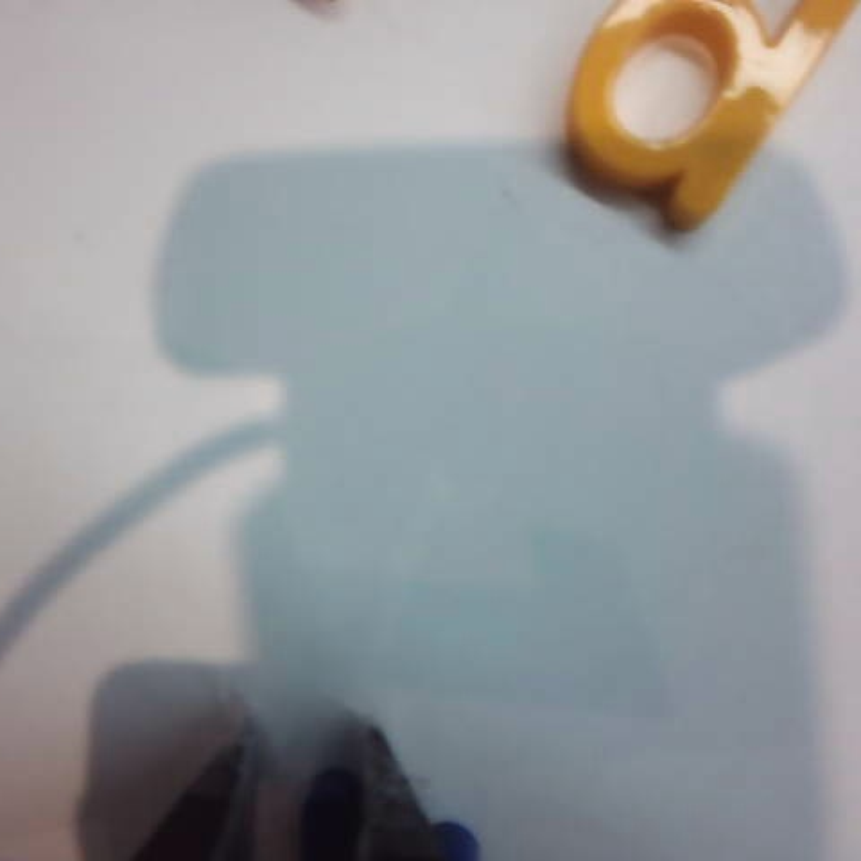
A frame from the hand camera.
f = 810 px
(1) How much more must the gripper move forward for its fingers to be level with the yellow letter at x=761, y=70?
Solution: 38 mm.
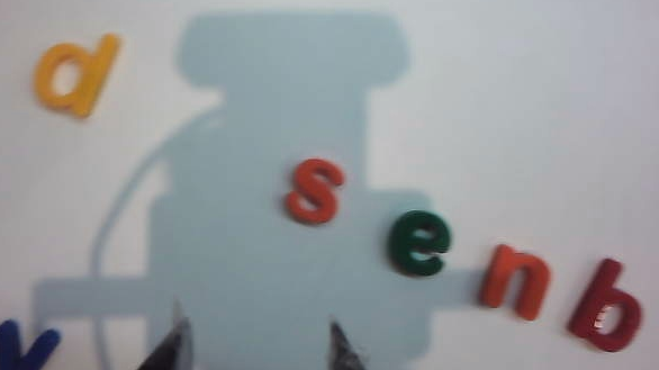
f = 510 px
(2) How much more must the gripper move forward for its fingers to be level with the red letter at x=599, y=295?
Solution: 75 mm.
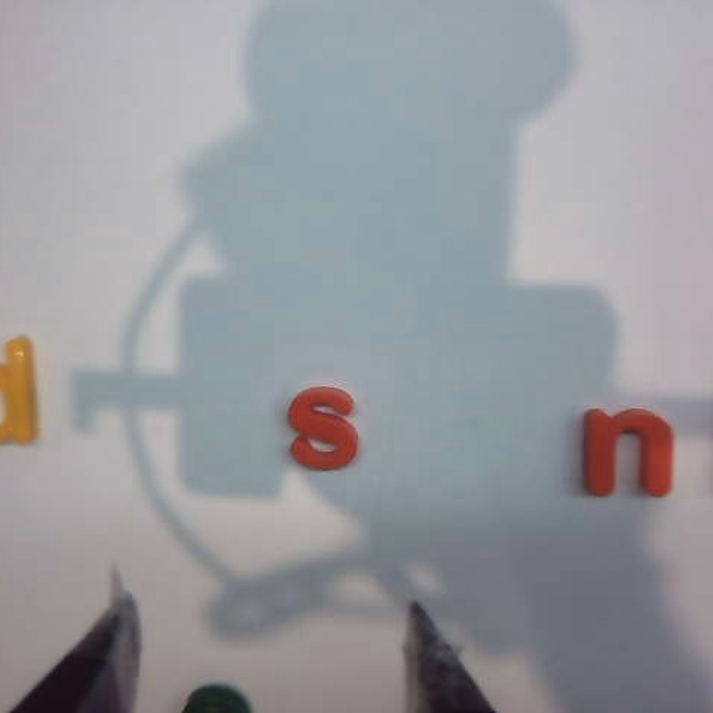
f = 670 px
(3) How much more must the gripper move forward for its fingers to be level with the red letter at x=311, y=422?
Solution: 93 mm.
